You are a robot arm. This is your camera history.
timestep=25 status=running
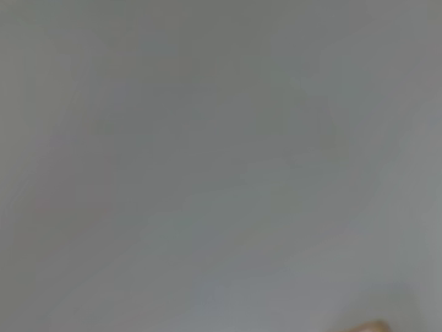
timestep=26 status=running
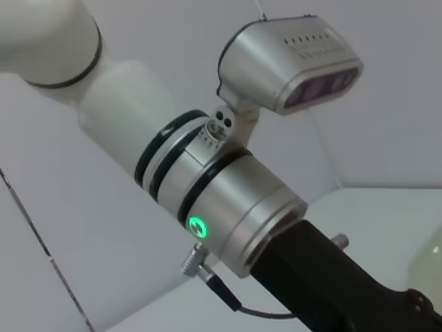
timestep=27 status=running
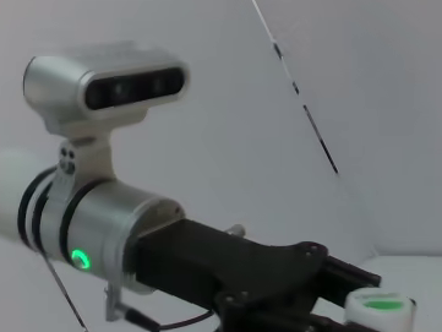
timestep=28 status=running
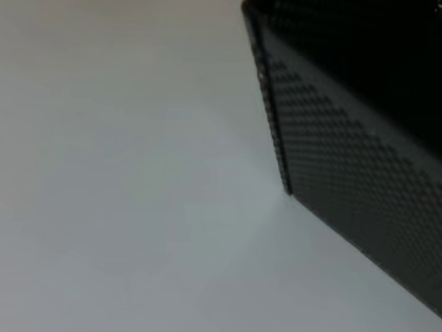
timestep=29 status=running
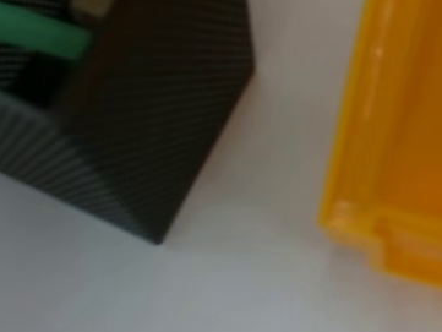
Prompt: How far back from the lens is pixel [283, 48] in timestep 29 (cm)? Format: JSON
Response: {"value_cm": 26.0}

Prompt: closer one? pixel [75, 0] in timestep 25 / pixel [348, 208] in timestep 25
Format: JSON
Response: {"value": "pixel [348, 208] in timestep 25"}

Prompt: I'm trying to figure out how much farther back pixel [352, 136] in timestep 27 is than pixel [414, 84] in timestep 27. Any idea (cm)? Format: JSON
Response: {"value_cm": 15.8}

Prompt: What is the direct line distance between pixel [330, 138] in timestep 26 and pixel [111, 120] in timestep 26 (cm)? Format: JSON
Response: {"value_cm": 65.0}

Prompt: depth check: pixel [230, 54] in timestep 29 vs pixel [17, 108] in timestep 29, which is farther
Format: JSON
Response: {"value": "pixel [230, 54] in timestep 29"}

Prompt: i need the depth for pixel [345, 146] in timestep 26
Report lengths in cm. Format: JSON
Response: {"value_cm": 100.8}

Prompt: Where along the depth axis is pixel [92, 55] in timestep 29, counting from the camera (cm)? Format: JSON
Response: {"value_cm": 14.8}

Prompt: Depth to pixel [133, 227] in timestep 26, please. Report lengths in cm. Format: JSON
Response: {"value_cm": 98.7}

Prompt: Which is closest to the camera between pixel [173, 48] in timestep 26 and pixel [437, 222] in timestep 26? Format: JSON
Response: {"value": "pixel [437, 222] in timestep 26"}

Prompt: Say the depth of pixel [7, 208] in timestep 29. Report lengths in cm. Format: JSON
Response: {"value_cm": 25.0}

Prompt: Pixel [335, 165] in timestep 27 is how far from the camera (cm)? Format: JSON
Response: {"value_cm": 103.4}

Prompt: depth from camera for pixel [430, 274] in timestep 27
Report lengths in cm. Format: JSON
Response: {"value_cm": 87.3}

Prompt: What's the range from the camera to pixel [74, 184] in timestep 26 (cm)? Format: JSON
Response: {"value_cm": 96.1}

